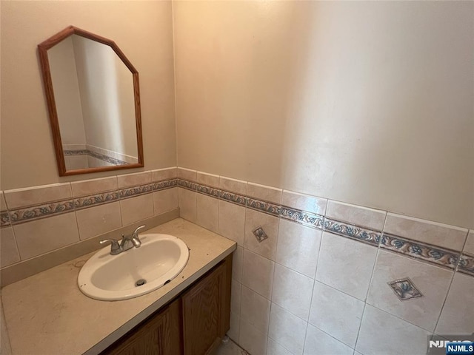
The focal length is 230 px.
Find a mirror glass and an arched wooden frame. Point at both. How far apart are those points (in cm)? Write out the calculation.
Mirror glass: at (92, 105), depth ~ 97.5 cm
Arched wooden frame: at (52, 103), depth ~ 84.3 cm
Difference across the image ~ 6.9 cm
Depth difference = 97.5 - 84.3 = 13.2 cm
Total distance = sqrt(difference across the image**2 + depth difference**2) = sqrt(6.9**2 + 13.2**2) = 14.9 cm
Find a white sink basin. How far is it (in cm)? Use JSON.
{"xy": [134, 268], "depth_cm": 107.3}
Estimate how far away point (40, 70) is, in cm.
81.0
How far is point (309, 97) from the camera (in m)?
0.83
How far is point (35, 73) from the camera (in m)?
0.80
